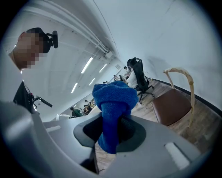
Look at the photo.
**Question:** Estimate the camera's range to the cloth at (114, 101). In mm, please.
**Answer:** 78 mm

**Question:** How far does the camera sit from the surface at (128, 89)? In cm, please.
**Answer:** 8.3 cm

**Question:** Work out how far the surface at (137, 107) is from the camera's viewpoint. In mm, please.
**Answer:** 1349 mm

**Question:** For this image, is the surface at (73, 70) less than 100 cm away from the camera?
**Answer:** No

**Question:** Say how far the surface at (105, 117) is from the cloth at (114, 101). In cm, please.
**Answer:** 3.1 cm

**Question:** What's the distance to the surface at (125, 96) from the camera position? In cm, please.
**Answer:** 8.1 cm

